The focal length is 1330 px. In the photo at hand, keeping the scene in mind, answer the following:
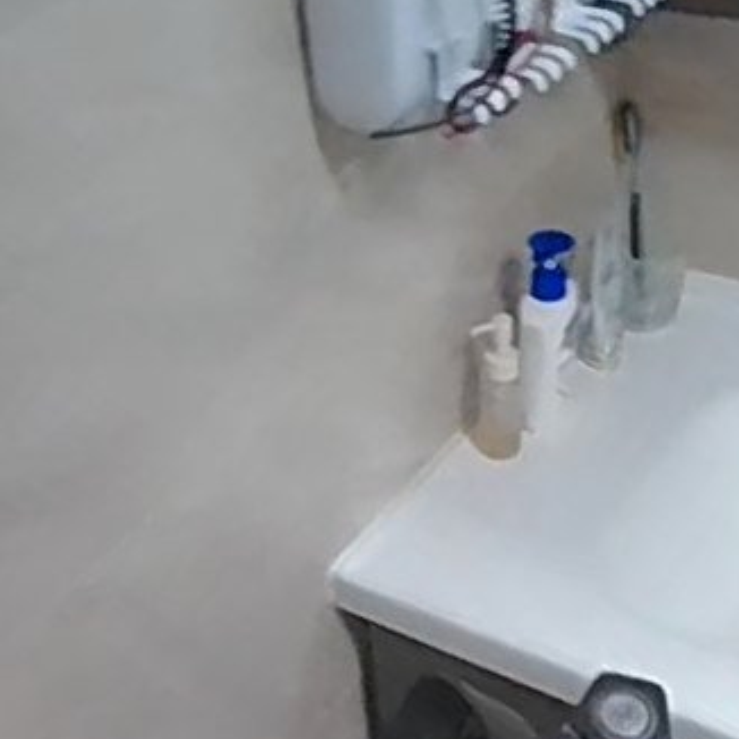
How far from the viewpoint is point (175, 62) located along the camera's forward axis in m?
0.717

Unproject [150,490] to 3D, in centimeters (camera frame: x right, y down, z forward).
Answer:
(-12.4, 6.9, 75.8)

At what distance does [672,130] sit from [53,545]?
0.747 m

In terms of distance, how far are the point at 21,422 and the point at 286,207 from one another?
237mm

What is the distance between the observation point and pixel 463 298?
3.448 ft

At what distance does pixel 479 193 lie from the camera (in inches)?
41.12

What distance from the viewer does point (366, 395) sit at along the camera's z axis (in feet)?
3.149

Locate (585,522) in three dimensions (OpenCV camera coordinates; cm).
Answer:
(17.9, 12.6, 110.4)

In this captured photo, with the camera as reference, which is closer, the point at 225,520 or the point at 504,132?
the point at 225,520

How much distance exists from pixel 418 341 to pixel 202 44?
1.131 feet

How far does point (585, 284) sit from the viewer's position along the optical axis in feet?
3.784

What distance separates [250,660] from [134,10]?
44.2cm

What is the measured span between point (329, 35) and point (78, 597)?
35.9cm

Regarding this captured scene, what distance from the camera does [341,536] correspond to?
98.0 cm

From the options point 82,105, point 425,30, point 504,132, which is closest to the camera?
point 82,105

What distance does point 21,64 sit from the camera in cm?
62.0

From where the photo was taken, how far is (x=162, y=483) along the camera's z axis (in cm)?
76.6

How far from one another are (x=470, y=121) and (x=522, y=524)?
1.368ft

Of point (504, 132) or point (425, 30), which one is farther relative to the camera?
point (504, 132)

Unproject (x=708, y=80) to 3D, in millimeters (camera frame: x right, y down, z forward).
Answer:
(307, -262, 1203)

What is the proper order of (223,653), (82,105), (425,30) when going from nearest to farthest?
(82,105), (425,30), (223,653)

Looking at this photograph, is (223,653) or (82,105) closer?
(82,105)

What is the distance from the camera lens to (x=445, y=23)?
2.608ft
